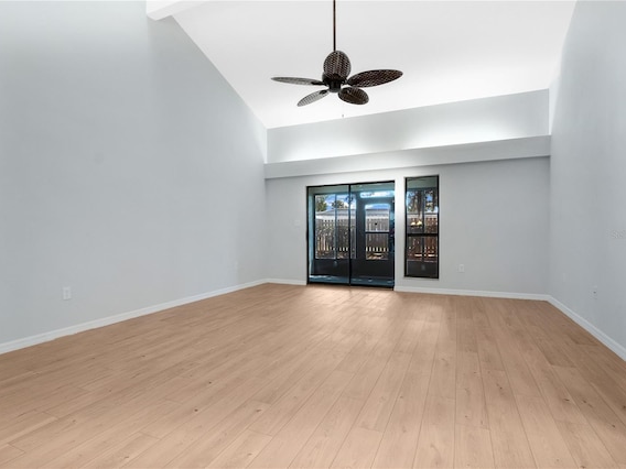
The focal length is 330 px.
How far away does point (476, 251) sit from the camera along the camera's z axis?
238 inches

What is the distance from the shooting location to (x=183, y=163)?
5200 millimetres

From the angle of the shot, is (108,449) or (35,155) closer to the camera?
(108,449)

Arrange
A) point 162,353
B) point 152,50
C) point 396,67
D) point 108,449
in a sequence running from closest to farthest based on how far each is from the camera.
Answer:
point 108,449 < point 162,353 < point 152,50 < point 396,67

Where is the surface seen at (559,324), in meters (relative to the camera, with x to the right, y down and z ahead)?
(2.97, 1.09, 4.20)

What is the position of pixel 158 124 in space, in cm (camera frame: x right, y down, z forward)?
(-224, -158, 473)

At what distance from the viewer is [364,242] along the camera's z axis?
7930 millimetres

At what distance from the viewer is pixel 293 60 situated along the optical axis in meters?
5.66

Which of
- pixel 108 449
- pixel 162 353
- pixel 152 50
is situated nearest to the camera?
pixel 108 449

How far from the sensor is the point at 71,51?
3.61 meters

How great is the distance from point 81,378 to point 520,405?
312 cm

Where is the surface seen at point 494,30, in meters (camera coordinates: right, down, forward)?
(2.49, -2.83, 4.75)

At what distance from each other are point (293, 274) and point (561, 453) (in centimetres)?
593

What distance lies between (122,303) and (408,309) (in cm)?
392

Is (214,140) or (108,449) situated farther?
(214,140)

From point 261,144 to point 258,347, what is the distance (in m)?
5.32

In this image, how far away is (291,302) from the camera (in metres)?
5.45

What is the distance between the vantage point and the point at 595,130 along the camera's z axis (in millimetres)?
3674

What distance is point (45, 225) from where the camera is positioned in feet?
11.1

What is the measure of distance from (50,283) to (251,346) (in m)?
2.26

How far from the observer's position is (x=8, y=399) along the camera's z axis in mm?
2169

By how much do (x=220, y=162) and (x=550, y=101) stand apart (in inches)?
220

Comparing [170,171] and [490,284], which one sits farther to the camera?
[490,284]
